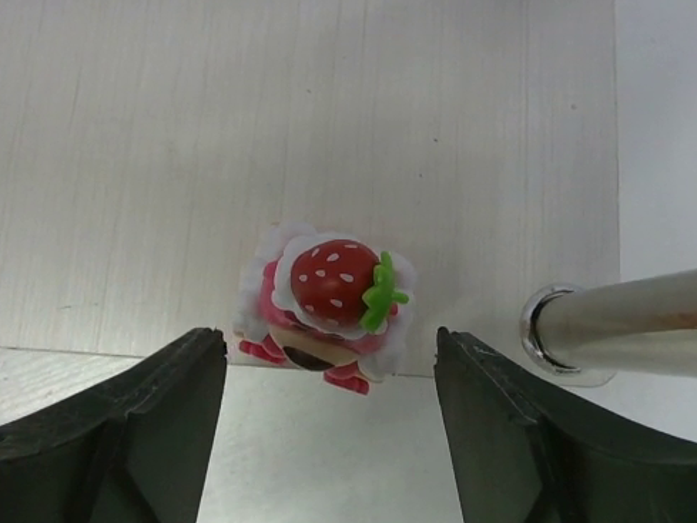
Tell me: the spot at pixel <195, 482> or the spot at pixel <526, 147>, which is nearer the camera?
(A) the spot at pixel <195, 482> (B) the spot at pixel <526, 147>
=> (A)
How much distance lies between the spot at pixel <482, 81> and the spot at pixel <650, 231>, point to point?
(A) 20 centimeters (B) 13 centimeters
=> (B)
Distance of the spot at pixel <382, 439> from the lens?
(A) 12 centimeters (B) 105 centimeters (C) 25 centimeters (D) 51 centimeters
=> (C)
